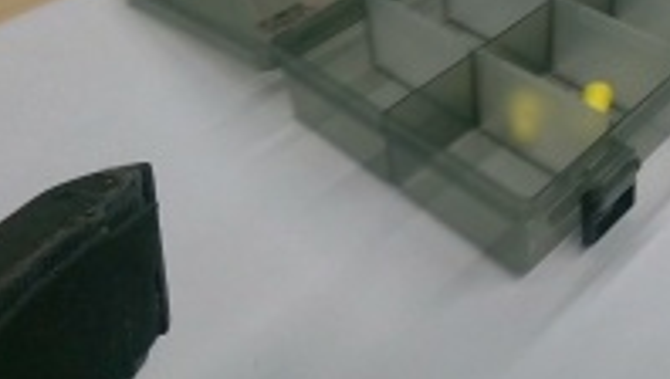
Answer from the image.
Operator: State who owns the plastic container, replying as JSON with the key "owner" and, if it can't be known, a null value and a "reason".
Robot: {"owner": null, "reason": "The photo can't show who owns the container."}
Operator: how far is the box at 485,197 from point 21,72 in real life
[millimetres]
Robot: 245 mm
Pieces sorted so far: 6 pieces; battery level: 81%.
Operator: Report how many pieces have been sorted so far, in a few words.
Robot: 6 pieces sorted.
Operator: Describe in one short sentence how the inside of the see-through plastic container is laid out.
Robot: It is split by thin dividers into a grid of rectangular compartments.
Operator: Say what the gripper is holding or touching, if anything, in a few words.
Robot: Nothing that can be seen.
